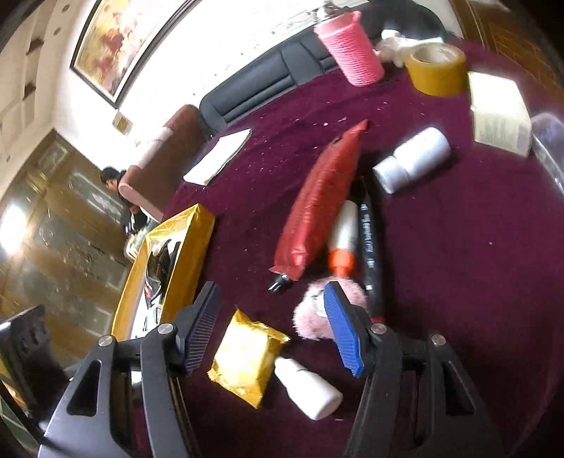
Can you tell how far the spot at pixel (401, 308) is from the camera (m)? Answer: 0.125m
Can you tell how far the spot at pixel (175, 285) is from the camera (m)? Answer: 0.257m
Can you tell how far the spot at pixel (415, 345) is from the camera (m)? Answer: 0.064m
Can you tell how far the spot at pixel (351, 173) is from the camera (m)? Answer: 0.173m
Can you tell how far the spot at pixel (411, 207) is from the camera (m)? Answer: 0.157m
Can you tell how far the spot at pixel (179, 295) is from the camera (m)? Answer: 0.258m
